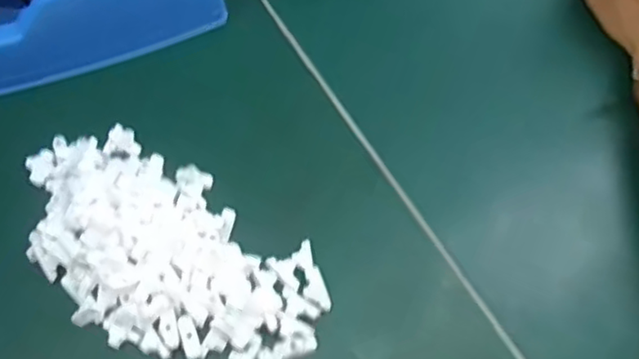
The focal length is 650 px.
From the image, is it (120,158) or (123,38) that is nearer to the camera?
(120,158)

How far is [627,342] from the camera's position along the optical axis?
0.40m

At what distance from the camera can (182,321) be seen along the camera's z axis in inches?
14.06

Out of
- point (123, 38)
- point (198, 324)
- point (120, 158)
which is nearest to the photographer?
point (198, 324)

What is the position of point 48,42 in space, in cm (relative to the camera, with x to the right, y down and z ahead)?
(-18.2, -9.1, 40.2)

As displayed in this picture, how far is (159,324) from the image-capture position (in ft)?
1.16

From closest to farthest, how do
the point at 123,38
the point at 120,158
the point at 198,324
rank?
the point at 198,324 → the point at 120,158 → the point at 123,38

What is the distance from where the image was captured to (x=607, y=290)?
0.42 m

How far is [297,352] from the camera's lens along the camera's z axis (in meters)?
0.36

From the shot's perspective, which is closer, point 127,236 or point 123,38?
point 127,236

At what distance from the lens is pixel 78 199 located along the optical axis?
0.37m

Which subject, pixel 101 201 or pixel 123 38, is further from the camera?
pixel 123 38

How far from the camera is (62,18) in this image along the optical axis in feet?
1.28

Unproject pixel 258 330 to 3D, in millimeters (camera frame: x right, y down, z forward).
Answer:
(-36, 80, 360)

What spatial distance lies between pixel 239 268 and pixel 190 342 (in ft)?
0.15

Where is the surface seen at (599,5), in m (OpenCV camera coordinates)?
(0.191, -0.125, 0.497)

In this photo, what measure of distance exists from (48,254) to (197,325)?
0.312 ft

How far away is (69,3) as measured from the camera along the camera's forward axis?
1.253 feet

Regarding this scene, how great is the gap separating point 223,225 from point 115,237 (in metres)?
0.06

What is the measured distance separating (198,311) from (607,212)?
262mm

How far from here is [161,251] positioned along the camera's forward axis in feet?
1.20

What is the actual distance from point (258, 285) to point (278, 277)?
0.044ft

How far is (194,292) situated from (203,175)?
3.16 inches
